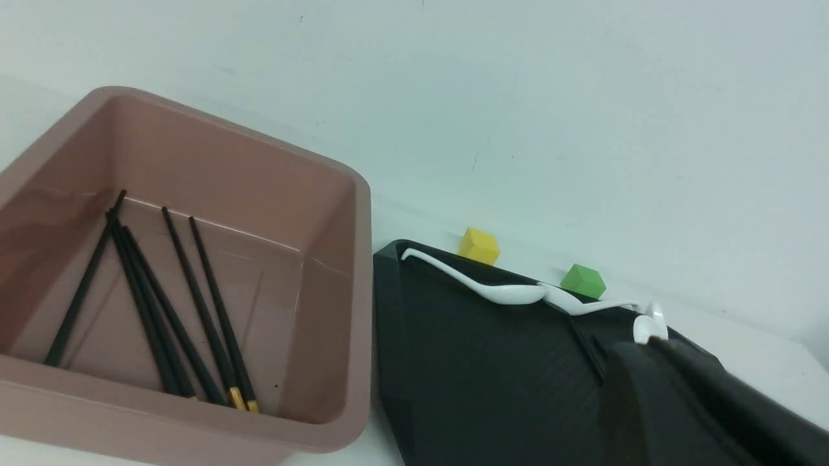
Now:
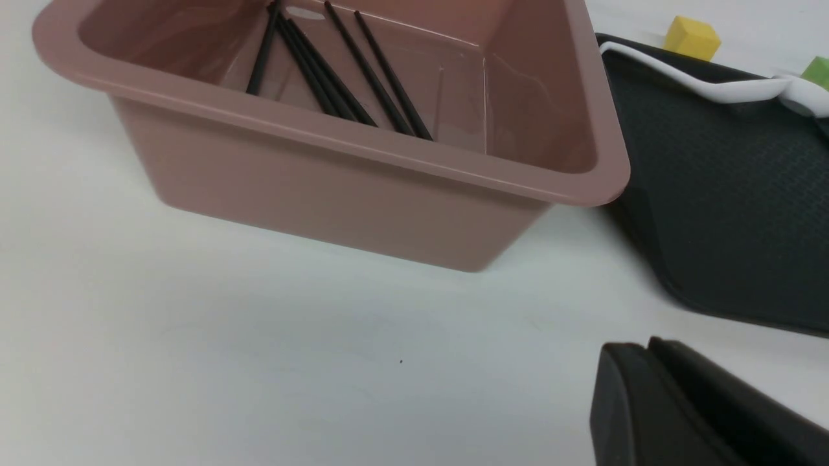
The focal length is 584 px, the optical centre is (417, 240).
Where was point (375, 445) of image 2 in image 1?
out of view
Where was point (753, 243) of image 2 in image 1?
[500, 437]
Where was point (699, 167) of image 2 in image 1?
[468, 367]
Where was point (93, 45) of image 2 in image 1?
out of view
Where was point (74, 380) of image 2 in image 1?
out of view
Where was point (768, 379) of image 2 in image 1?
out of view
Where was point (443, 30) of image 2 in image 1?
[270, 236]
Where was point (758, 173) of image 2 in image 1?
[515, 370]
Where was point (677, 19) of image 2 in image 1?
[468, 231]
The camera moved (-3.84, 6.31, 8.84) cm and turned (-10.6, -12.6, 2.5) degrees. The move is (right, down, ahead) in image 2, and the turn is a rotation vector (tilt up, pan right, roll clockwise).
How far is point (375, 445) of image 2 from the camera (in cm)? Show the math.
Match in image 1: out of view, so can't triangulate
Depth by eye ≈ 22.6 cm
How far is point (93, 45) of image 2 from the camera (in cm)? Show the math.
Match in image 1: out of view, so can't triangulate
Depth by eye ≈ 21.8 cm
